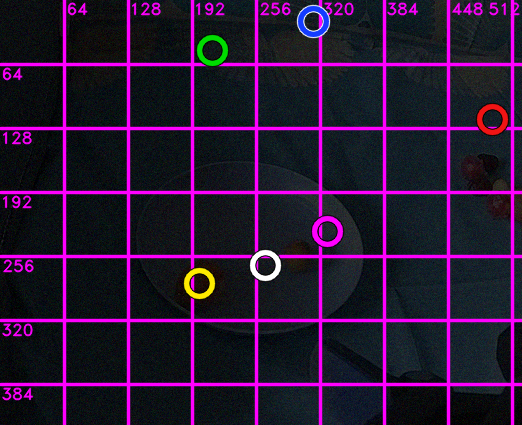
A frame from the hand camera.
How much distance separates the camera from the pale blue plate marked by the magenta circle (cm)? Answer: around 47.3 cm
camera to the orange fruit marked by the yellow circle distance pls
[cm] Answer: around 38.8 cm
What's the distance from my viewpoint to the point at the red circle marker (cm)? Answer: around 68.1 cm
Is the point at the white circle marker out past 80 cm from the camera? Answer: no
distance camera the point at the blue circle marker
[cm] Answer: around 74.0 cm
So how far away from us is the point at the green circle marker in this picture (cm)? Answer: around 70.9 cm
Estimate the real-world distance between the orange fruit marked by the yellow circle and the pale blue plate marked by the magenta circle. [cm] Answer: around 14.3 cm
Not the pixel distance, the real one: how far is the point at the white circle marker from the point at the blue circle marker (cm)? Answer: around 45.9 cm
